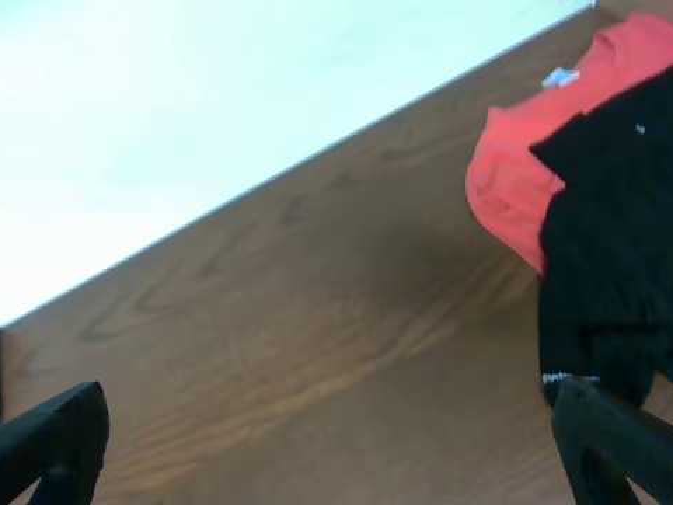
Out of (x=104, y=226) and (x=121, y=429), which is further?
(x=104, y=226)

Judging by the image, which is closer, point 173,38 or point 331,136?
point 173,38

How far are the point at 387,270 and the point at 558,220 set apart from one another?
0.634 feet

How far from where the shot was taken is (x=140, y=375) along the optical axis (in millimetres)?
574

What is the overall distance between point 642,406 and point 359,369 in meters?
0.256

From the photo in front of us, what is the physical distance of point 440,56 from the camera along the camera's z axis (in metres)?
0.632

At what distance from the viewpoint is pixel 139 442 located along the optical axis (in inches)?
20.58

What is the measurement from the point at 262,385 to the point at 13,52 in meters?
0.432

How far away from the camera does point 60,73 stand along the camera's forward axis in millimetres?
473

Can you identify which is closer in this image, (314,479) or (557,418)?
(557,418)

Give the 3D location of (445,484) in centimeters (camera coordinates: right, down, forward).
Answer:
(9.7, 20.7, 40.7)

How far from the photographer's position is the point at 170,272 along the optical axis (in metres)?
0.654

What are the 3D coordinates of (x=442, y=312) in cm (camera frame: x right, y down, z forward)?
(11.4, 6.4, 49.5)

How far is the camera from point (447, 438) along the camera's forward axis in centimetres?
42.7

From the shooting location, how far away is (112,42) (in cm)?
47.0

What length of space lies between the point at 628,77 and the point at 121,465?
2.527ft

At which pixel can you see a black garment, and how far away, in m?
[668,239], 0.444 m

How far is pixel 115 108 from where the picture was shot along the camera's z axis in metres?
0.519
